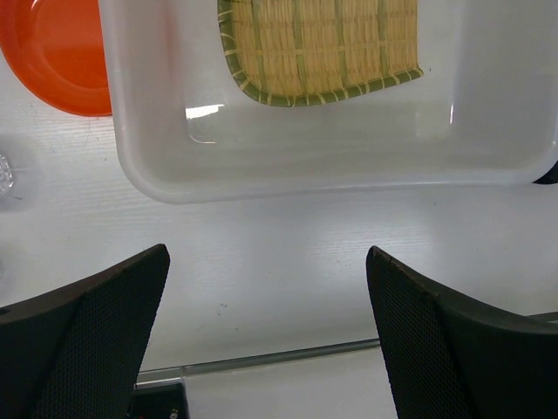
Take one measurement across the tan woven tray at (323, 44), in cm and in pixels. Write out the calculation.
Physical size ≈ 20.6 cm
Edge pixels: (224, 53), (417, 53)
Size in pixels = 417 - 224 = 193 px
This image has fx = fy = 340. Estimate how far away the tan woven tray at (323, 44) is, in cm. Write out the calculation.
Distance from the camera = focal length * physical size / size in pixels = 340 * 20.6 / 193 = 36.3 cm
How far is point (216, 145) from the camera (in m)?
0.390
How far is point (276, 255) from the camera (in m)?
0.437
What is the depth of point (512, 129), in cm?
34.6
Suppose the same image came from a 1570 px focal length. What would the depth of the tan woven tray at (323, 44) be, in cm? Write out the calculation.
Distance from the camera = focal length * physical size / size in pixels = 1570 * 20.6 / 193 = 167.6 cm
